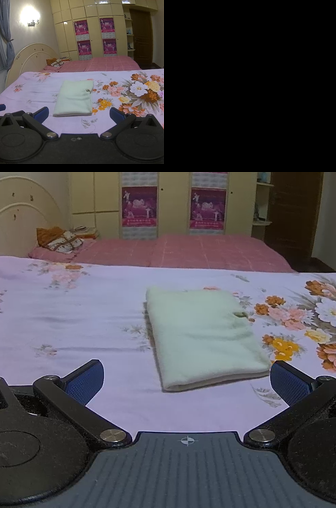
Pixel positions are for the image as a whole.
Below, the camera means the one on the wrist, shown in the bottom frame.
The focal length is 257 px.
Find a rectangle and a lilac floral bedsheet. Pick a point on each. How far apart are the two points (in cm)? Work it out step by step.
Rectangle: at (205, 334), depth ≈ 43.9 cm
Lilac floral bedsheet: at (51, 324), depth ≈ 46.4 cm
Difference in the image plane ≈ 30.3 cm
Depth difference = 46.4 - 43.9 = 2.5 cm
Distance = √(difference in the image plane² + depth difference²) = √(30.3² + 2.5²) = 30.4 cm
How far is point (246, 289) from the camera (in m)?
0.679
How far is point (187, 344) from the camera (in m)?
0.417
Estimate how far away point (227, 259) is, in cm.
165.7
